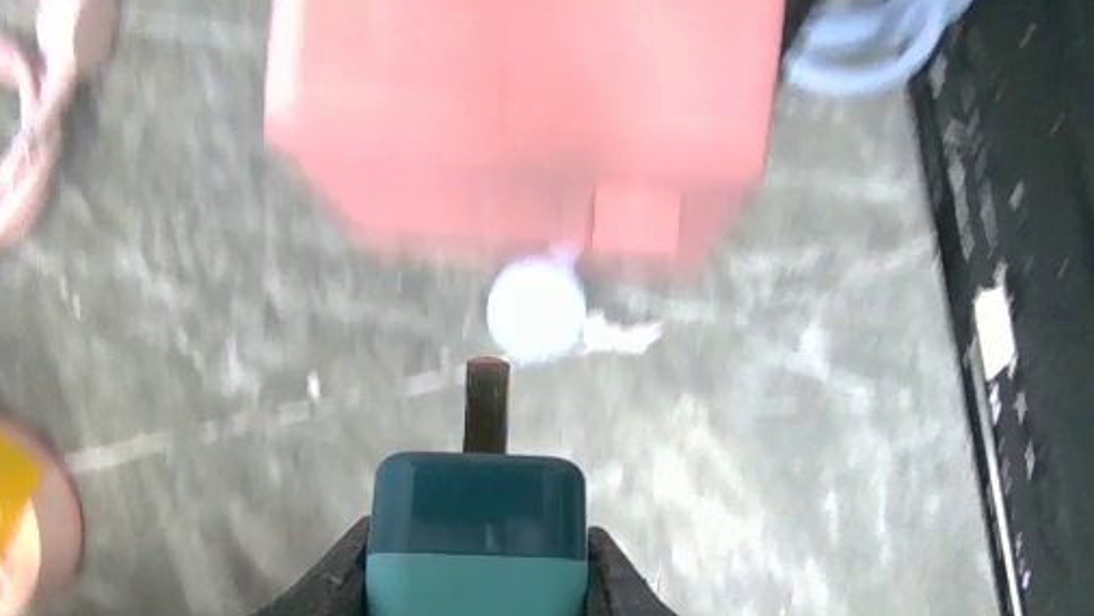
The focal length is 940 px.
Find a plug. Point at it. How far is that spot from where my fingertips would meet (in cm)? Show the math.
Where the fingertips would meet: at (491, 543), depth: about 14.9 cm
Plug: at (76, 5), depth: about 36.3 cm
Forward = object depth - fingertip depth = 36.3 - 14.9 = 21.4 cm
Right of the fingertips: about -17.2 cm
Down from the fingertips: about -18.6 cm
Distance = sqrt(forward^2 + right^2 + down^2) = sqrt(21.4^2 + (-17.2)^2 + (-18.6)^2) = 33.2 cm
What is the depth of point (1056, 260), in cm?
32.9
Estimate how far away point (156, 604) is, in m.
0.444
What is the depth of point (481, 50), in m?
0.102
